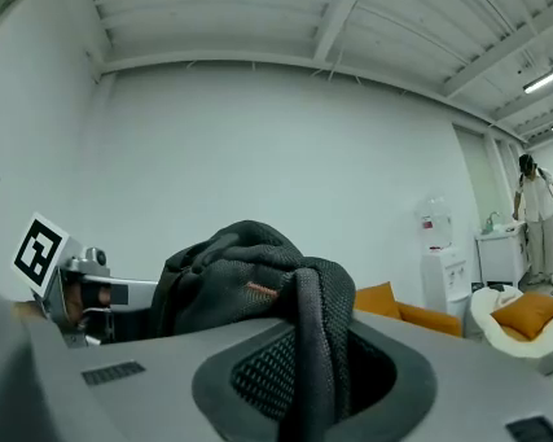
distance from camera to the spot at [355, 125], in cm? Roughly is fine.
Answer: 162 centimeters
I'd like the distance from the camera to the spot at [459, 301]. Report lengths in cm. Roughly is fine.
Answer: 109 centimeters
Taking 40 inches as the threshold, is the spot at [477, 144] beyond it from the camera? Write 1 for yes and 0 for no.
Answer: 1
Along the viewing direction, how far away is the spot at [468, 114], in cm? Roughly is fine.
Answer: 204 centimeters
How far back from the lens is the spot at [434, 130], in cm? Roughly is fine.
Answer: 180 centimeters
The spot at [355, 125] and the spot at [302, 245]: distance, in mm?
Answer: 1234 millimeters
